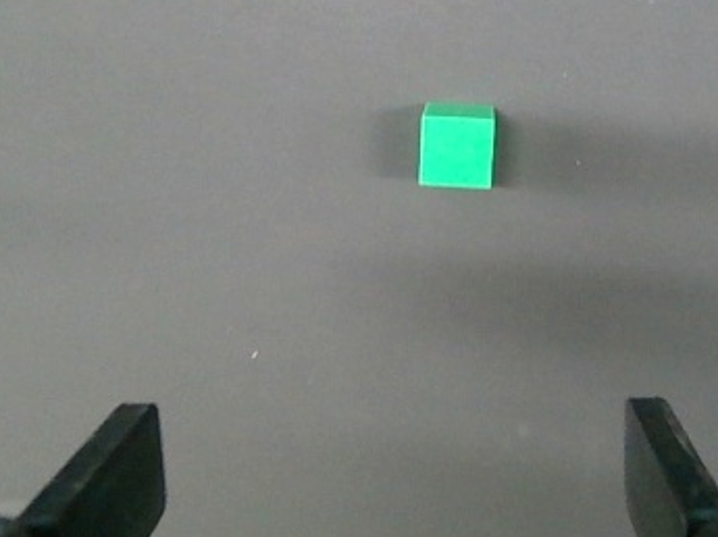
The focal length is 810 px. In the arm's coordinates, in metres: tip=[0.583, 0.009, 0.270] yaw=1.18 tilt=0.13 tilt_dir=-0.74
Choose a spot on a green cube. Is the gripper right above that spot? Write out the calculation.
Green cube: at (456, 140)
Spot straight below the gripper: (447, 178)
Gap right in the image ≈ 0.004 m
Gap up in the image ≈ 0.019 m
Image right, in the arm's axes = (cos(yaw), sin(yaw)) = (cos(1.18), sin(1.18)) = (0.381, 0.925)
Image up, in the arm's axes = (-sin(yaw), cos(yaw)) = (-0.925, 0.381)
Move = gap right × image right + gap up × image up = 0.004 × (0.381, 0.925) + 0.019 × (-0.925, 0.381) = (-0.016, 0.011) m
Goal = tip + move = (0.583, 0.009) + (-0.016, 0.011) = (0.567, 0.020) m
Distance to move = √((-0.016)² + 0.011²) = 0.019 m
Lined up (within 0.02 m)? 0.019 < 0.02, so yes
